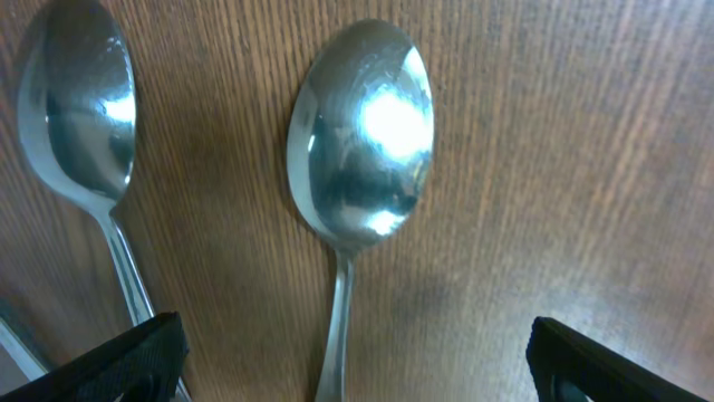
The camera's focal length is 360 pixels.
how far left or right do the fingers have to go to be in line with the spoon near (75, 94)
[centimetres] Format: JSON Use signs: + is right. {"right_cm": -8.7}
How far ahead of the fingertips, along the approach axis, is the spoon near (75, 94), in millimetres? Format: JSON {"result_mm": 43}
